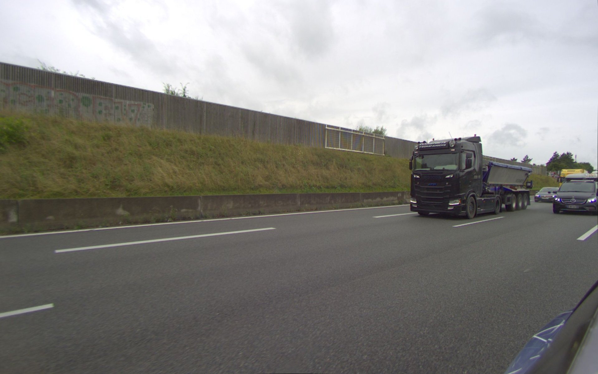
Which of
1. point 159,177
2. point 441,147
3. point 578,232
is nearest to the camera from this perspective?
point 578,232

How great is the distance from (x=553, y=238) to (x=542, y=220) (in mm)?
5550

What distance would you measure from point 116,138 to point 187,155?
3828 millimetres

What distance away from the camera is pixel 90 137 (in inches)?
645

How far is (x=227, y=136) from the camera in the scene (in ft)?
76.6

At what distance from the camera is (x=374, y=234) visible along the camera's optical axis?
9290mm

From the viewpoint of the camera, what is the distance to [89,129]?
16839 millimetres

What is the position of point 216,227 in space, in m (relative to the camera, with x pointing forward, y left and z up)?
(10.55, 2.66, -1.45)

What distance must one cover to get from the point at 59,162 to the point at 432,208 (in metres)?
17.1

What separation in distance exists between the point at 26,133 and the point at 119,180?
474cm

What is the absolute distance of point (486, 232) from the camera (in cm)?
986

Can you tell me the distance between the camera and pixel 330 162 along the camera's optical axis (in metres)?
27.2

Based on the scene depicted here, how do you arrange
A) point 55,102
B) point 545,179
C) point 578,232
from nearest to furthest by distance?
point 578,232
point 55,102
point 545,179

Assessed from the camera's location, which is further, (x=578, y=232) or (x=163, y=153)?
(x=163, y=153)

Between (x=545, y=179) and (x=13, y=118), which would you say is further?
(x=545, y=179)

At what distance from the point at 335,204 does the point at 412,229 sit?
934cm

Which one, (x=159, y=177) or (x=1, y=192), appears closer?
(x=1, y=192)

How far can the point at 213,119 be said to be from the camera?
23.6m

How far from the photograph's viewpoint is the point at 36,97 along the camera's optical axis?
16.9m

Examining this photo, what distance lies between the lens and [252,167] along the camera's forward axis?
20809 mm

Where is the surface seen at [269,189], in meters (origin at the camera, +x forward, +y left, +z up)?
(19.85, 1.66, -0.34)

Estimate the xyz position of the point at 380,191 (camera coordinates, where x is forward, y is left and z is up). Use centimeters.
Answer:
(2318, -640, -58)

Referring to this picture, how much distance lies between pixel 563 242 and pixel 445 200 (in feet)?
19.7
